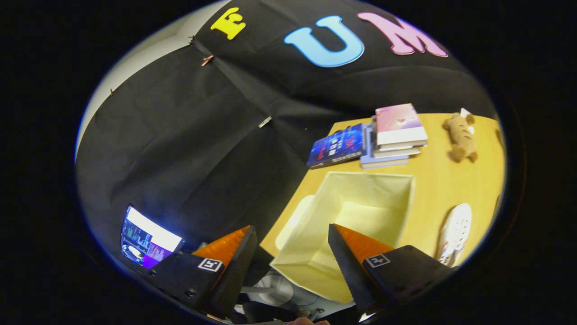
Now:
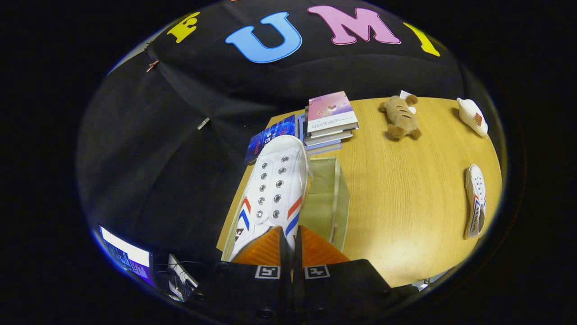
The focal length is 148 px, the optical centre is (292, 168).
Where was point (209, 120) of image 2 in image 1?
[271, 119]
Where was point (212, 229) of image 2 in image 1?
[257, 226]
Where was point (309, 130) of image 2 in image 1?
[379, 142]
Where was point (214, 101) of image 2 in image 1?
[277, 101]
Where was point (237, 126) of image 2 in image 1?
[299, 128]
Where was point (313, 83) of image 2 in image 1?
[377, 91]
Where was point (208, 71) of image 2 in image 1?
[270, 71]
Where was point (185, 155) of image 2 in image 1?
[243, 152]
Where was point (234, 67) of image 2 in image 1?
[298, 68]
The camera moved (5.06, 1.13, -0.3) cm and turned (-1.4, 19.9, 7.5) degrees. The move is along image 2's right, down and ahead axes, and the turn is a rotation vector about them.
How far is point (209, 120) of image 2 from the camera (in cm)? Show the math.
Same point in image 1: (271, 119)
Lens distortion: too large to triangulate
Depth by eye ~ 86.4 cm
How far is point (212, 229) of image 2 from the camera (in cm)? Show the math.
Same point in image 1: (257, 226)
Lens distortion: too large to triangulate
Depth by eye ~ 78.0 cm
